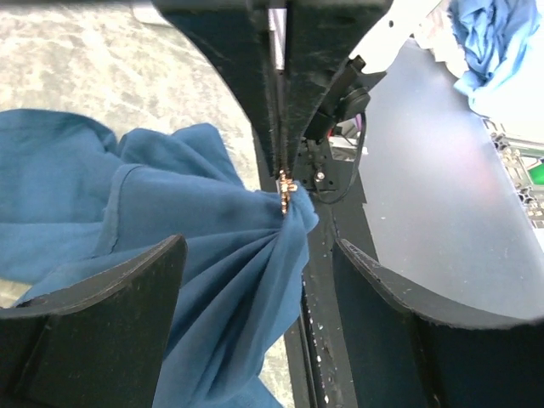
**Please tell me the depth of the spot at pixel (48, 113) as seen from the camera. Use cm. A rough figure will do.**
33 centimetres

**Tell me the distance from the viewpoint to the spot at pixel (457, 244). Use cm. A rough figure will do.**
50 centimetres

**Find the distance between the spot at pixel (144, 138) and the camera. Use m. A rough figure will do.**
0.34 metres

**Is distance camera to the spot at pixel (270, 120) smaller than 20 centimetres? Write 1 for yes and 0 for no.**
1

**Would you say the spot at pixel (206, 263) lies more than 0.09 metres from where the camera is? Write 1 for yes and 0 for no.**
1

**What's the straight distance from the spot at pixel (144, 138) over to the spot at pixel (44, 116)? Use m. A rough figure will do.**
0.10 metres

